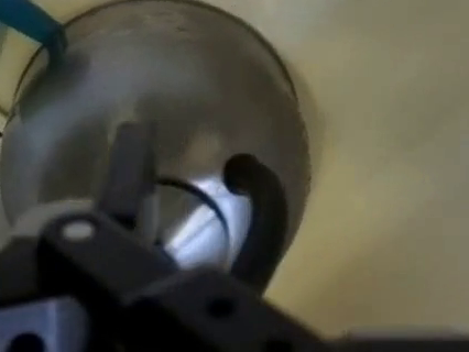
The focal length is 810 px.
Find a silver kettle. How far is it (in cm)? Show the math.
Position in the image: (166, 66)
Edges: (18, 88), (309, 165)
Size in pixels = √((309 - 18)² + (165 - 88)²) = 301 px
Physical size ≈ 18.0 cm
Distance = focal length × physical size / size in pixels = 810 × 18.0 / 301 = 48.4 cm
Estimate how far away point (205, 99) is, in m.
0.429
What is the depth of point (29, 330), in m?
0.114
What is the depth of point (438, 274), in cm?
51.3
